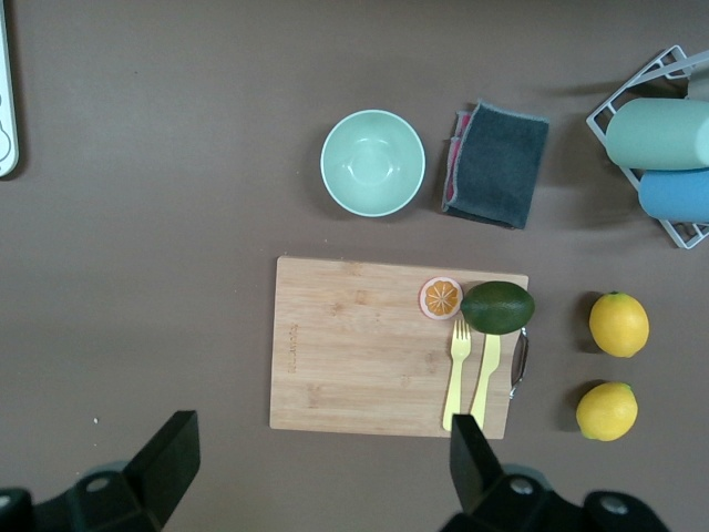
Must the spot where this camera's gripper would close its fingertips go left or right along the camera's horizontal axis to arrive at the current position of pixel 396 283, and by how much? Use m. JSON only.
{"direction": "right", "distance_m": 0.061}

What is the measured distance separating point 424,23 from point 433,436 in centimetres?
54.3

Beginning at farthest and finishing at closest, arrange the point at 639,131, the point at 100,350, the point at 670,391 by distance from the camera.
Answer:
the point at 670,391 > the point at 100,350 > the point at 639,131

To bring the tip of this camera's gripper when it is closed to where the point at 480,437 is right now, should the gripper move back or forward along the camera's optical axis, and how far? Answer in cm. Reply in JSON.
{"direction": "back", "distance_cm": 3.3}

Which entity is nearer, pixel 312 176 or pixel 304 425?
pixel 312 176

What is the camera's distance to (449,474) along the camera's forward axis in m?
0.62

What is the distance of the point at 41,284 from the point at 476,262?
572mm

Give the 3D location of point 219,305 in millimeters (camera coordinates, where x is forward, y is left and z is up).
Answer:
(567, 182, -50)

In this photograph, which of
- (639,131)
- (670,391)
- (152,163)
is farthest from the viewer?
(670,391)

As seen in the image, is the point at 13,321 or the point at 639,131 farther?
the point at 13,321

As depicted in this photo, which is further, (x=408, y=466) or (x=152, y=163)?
(x=408, y=466)

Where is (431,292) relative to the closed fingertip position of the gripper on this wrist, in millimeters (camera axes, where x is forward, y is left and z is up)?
(395, -107, 28)

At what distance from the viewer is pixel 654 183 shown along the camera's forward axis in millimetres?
484

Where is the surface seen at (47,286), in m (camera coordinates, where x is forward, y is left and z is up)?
(0.554, 0.405, -0.024)

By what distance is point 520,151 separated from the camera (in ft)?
1.75

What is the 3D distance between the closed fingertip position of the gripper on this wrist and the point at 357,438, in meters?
0.48

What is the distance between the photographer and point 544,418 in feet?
2.00

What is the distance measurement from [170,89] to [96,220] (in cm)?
19.0

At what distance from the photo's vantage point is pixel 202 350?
57.6cm

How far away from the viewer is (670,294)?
23.18 inches

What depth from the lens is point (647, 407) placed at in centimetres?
61.5

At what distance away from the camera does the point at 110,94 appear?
52.0cm

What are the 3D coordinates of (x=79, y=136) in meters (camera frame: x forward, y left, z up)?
(0.526, 0.345, 0.162)

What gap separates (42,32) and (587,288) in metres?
0.76

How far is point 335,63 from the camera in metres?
0.53

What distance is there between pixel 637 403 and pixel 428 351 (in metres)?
0.32

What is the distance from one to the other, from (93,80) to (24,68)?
3.14 inches
